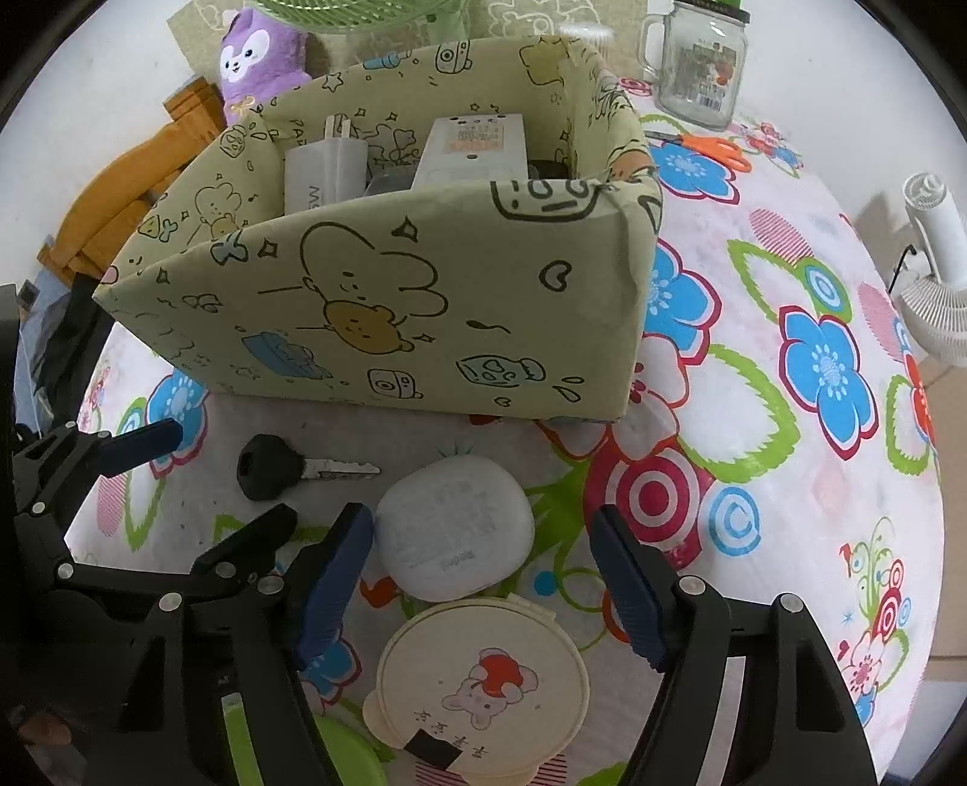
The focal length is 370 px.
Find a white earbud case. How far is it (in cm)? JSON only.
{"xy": [454, 537], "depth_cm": 11.4}
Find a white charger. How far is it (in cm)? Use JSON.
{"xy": [326, 169], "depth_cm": 14.7}
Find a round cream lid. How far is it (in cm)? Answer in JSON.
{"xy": [483, 683], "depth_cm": 10.1}
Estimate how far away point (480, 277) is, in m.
0.065
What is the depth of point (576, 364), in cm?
8.9
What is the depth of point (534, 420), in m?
0.143
